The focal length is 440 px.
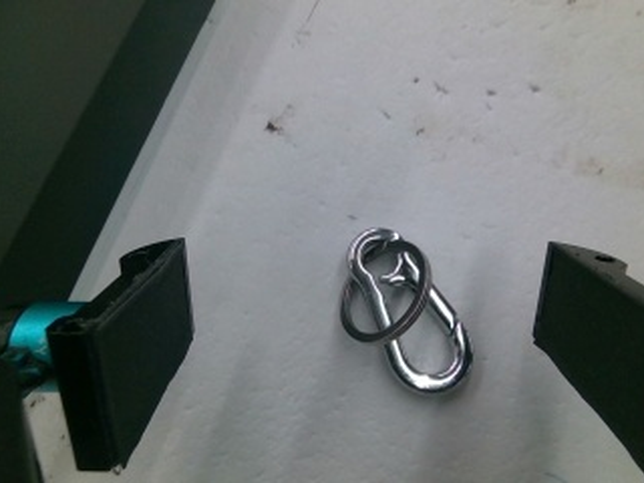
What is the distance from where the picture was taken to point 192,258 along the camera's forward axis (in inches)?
5.53

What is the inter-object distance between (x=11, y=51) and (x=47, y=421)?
15.3cm

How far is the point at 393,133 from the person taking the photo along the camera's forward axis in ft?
0.48

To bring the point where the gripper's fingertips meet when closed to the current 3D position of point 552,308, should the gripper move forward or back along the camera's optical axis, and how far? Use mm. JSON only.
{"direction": "back", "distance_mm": 24}

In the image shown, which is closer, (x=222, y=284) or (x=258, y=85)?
(x=222, y=284)

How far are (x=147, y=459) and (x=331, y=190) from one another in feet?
0.32

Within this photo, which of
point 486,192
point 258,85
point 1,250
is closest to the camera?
point 1,250

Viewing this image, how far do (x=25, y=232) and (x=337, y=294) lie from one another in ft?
0.29

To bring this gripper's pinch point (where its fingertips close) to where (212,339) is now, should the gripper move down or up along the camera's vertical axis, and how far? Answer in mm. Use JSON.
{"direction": "down", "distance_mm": 22}

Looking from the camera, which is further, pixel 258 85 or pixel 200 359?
pixel 258 85

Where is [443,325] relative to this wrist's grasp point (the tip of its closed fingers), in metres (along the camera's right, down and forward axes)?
(0.025, 0.016, 0.009)

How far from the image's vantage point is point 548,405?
0.377 ft

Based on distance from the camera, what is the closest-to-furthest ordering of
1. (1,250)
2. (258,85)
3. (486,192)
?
(1,250)
(486,192)
(258,85)

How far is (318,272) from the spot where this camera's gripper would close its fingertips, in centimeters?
2.3

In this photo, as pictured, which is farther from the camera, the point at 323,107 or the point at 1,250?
the point at 323,107

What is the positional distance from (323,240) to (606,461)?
0.10 meters

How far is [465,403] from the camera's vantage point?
0.386ft

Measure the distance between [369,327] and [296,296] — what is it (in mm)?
23

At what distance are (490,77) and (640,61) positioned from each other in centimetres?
4.8

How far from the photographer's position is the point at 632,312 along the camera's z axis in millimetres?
67

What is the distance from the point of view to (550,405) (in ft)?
0.38

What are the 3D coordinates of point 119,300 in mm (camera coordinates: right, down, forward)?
(-34, 10, 72)

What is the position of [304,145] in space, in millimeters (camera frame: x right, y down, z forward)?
(-6, -32, 148)

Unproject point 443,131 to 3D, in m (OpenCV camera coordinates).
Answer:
(0.040, -0.036, 0.143)

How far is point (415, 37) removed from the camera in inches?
6.14

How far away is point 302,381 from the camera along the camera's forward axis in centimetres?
12.5

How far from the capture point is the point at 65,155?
0.12 m
